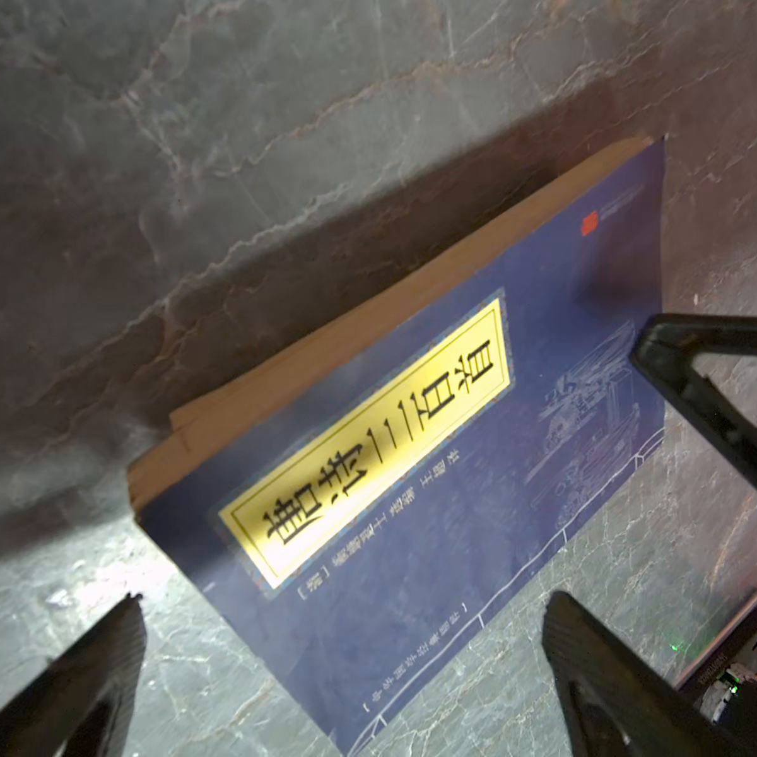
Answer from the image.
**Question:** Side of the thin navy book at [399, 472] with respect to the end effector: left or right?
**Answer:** right

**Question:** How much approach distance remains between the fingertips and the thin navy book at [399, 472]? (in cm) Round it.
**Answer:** 3 cm

